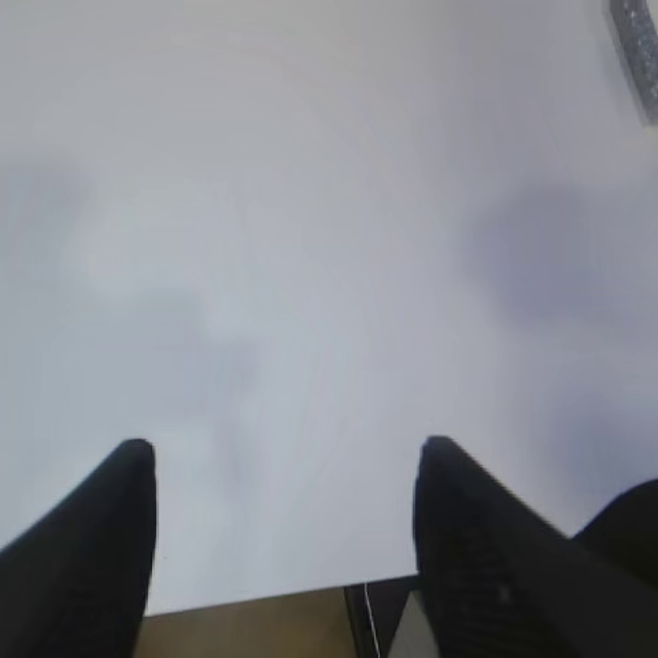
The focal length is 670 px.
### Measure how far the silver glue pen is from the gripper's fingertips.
Looks like 11.9 inches.

